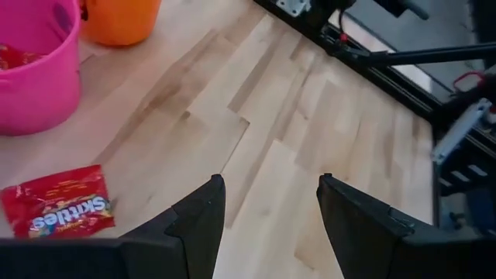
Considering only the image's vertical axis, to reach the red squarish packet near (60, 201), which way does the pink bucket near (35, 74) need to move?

down

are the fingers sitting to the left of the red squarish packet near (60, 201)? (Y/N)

N

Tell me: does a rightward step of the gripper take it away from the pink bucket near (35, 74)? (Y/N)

Y

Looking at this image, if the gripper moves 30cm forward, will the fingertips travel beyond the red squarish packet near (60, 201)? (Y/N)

Y

